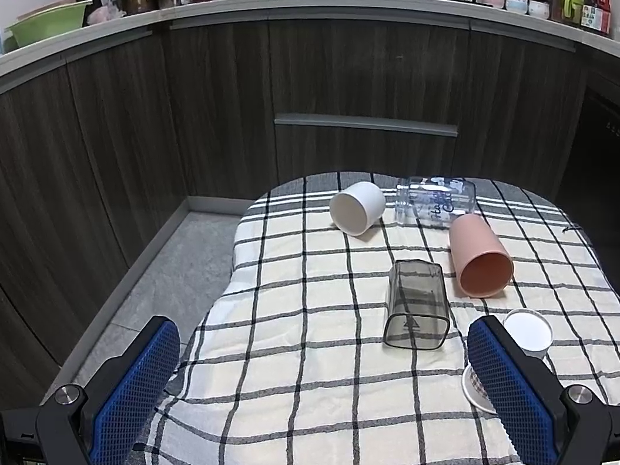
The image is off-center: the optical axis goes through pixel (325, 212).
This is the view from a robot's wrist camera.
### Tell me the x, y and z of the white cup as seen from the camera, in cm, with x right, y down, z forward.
(4.8, -1.5, 51.2)

